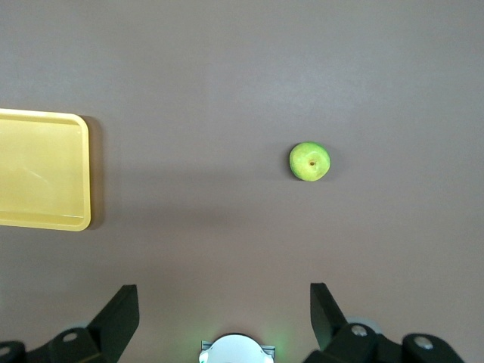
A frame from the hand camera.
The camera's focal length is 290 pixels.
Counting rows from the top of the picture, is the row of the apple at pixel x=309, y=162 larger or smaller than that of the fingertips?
Smaller.
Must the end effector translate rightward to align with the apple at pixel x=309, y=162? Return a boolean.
True
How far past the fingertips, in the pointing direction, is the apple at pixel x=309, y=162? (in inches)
About 16.6 inches.
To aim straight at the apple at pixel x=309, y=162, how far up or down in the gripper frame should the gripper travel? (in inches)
Up: 2.0 inches.
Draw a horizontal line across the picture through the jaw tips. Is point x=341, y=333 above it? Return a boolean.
False.
